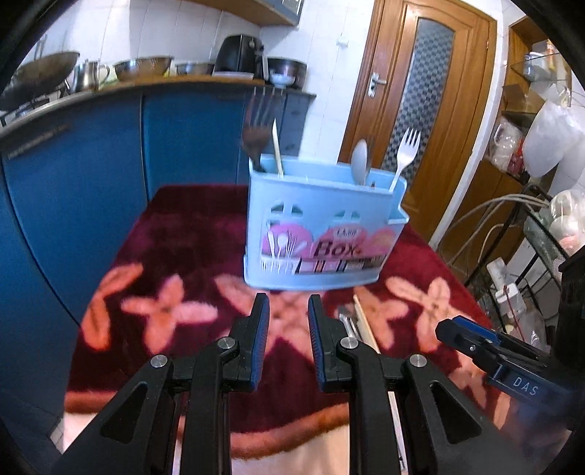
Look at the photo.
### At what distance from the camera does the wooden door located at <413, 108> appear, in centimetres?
113 cm

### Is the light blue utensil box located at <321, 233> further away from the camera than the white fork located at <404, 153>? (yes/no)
no

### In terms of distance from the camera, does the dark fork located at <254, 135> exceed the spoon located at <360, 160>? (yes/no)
no

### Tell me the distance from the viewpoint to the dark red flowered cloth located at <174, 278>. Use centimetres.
24 cm

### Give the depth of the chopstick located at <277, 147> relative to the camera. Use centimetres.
22 cm

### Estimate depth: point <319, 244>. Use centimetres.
23 cm

